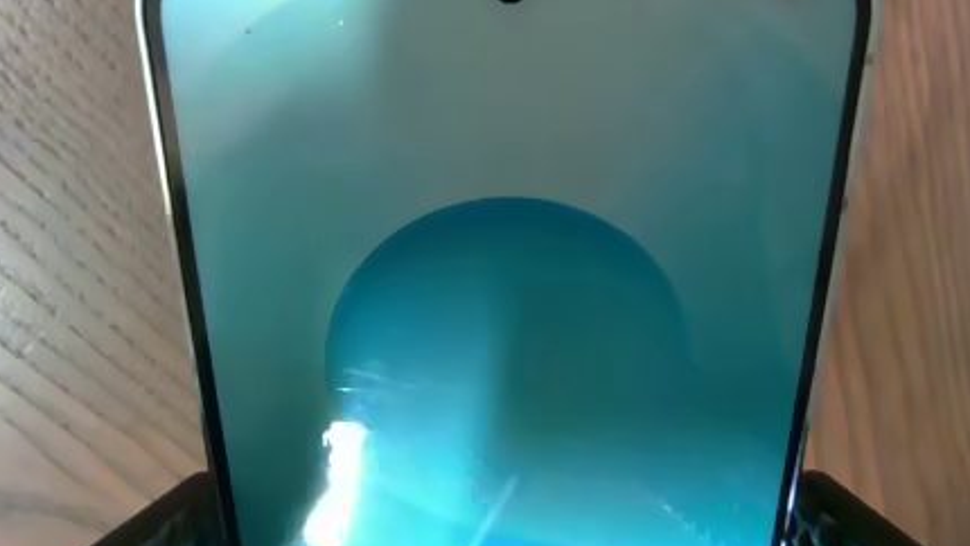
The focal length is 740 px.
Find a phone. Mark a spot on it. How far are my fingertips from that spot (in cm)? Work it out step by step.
Where the fingertips would meet: at (485, 519), depth ≈ 9.5 cm
Phone: at (504, 116), depth ≈ 7.2 cm
Forward = object depth - fingertip depth = 7.2 - 9.5 = -2.3 cm
Right of the fingertips ≈ 0.2 cm
Down from the fingertips ≈ -4.8 cm
Total distance = sqrt(forward^2 + right^2 + down^2) = sqrt((-2.3)^2 + 0.2^2 + (-4.8)^2) = 5.3 cm
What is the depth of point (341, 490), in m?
0.087
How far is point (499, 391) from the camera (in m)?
0.082
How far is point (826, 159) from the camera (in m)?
0.074
